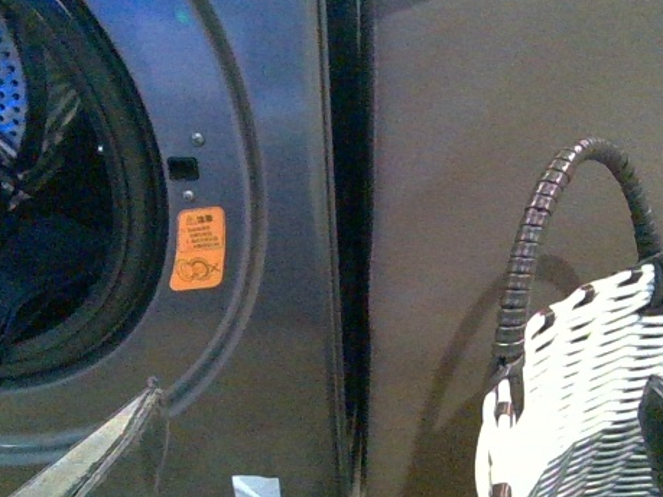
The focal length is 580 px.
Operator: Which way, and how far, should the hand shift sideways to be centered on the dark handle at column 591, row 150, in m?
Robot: Right 0.099 m
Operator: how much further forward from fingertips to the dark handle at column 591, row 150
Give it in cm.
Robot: 16.4 cm
